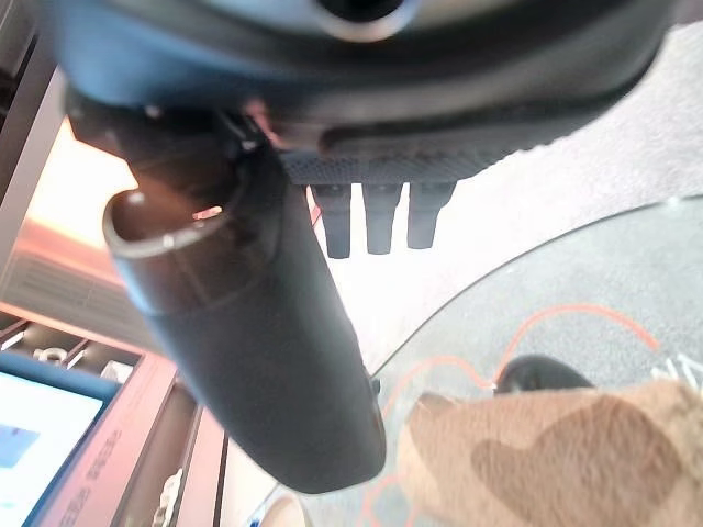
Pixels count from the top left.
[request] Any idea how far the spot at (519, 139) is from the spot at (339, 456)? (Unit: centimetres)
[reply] Roughly 9.7 cm.
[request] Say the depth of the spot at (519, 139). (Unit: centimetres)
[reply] Roughly 6.3 cm.
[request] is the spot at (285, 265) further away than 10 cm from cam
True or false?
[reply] False.
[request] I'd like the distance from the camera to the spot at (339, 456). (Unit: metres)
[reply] Roughly 0.103 m.
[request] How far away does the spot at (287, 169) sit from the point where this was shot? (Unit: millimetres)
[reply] Roughly 70 mm.
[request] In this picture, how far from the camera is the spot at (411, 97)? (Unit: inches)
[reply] Roughly 2.1 in.
